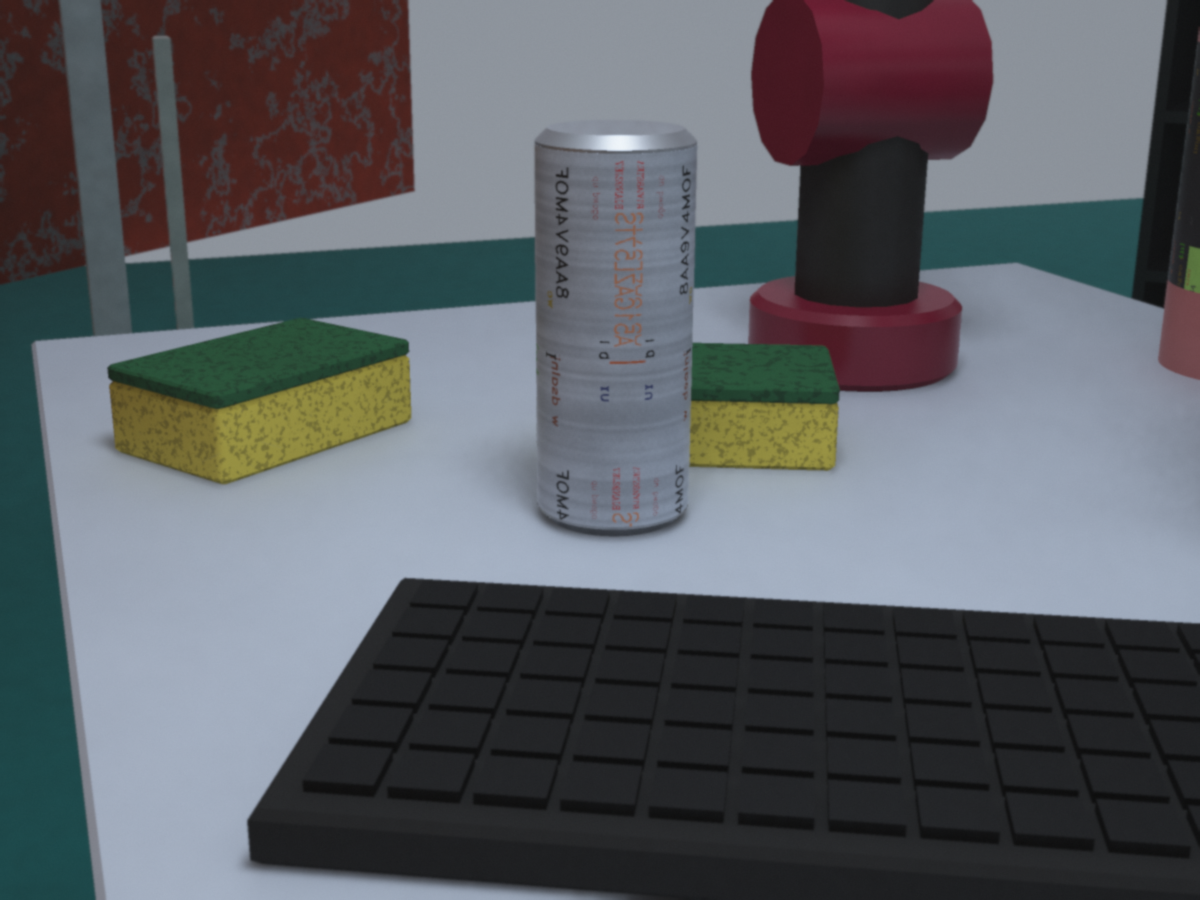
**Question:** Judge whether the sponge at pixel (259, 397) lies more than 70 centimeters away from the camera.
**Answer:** Nope.

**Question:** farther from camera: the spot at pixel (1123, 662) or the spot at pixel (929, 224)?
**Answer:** spot at pixel (929, 224)

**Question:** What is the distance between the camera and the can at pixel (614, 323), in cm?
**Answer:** 48.6

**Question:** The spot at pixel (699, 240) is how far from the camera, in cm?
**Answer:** 507.3

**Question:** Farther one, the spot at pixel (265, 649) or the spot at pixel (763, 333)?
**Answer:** spot at pixel (763, 333)

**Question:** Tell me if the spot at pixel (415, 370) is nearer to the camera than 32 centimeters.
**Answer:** Nope.

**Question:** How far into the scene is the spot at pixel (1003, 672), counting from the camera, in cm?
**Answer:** 38.4

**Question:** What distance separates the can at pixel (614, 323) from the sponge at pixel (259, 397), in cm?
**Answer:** 15.4

